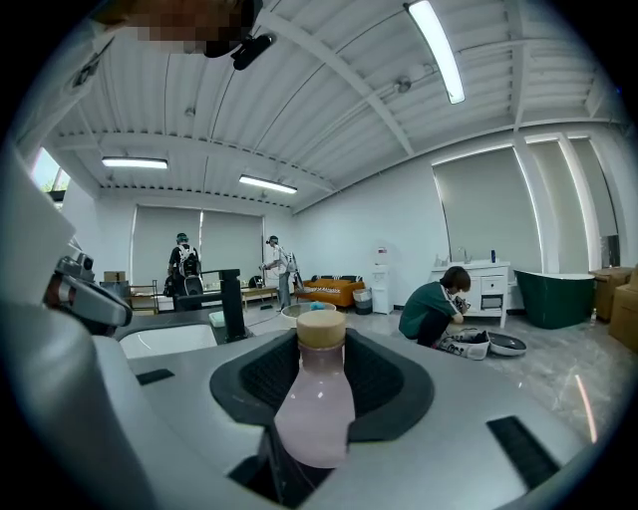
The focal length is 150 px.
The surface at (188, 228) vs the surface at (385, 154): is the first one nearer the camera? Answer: No.
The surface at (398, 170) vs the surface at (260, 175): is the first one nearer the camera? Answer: Yes.
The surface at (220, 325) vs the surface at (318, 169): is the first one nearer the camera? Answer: Yes.
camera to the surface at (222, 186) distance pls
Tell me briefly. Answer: The camera is 10.1 ft from the surface at (222, 186).
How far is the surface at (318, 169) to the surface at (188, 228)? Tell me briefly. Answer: 11.6 ft or so.
